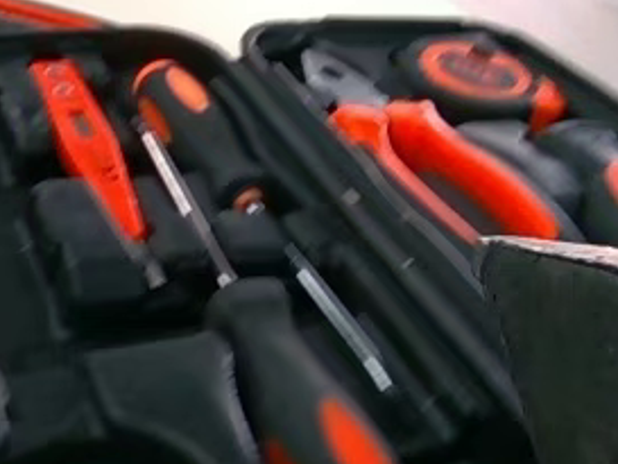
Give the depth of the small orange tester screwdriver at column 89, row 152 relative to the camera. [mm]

273 millimetres

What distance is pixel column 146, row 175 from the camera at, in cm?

28.6 centimetres

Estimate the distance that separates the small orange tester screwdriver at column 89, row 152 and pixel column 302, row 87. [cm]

9.8 centimetres

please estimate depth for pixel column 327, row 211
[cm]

27.4 centimetres

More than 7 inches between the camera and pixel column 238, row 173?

yes

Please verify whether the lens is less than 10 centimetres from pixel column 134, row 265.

no

